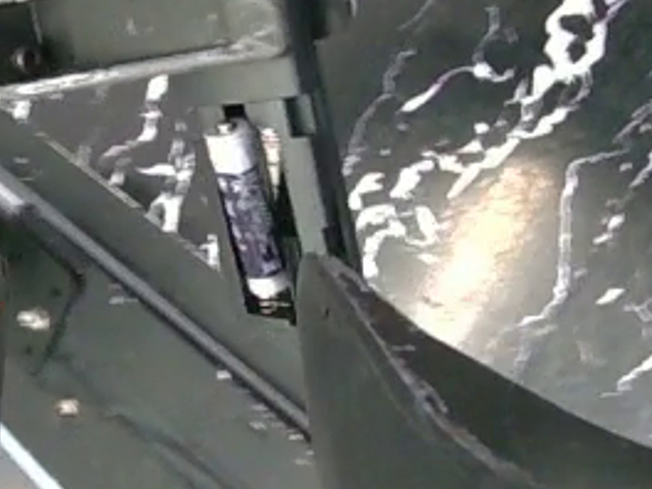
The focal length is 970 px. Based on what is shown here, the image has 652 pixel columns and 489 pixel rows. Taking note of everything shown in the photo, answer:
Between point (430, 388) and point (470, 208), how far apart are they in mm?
350

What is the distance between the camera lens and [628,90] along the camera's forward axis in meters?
0.408

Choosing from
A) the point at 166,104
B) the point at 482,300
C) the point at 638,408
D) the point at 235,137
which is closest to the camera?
the point at 235,137

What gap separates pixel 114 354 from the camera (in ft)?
1.749

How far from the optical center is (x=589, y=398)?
416 mm

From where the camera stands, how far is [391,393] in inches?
3.69

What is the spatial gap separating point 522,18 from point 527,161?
0.062 meters

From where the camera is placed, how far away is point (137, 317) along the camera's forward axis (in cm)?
52.7

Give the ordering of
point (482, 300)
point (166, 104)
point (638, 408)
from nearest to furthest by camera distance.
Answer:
1. point (638, 408)
2. point (482, 300)
3. point (166, 104)

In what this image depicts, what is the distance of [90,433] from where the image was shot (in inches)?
21.15

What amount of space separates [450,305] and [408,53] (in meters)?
0.116

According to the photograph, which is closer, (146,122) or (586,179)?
(586,179)

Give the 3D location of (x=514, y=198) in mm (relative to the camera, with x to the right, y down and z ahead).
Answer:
(79, -20, 430)

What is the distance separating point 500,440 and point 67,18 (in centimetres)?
17.1

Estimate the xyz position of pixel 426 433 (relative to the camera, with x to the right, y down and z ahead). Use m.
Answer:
(0.008, 0.015, 0.084)

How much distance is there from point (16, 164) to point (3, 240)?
0.167 feet

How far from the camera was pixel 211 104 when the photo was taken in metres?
0.215

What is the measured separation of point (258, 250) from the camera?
223 mm

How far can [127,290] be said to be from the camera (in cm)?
53.3

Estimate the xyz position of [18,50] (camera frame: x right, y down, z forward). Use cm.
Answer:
(-7.4, -4.6, 22.2)

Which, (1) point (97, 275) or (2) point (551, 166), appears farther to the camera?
(1) point (97, 275)

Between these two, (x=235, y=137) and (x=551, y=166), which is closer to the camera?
(x=235, y=137)

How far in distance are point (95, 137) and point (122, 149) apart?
23 mm
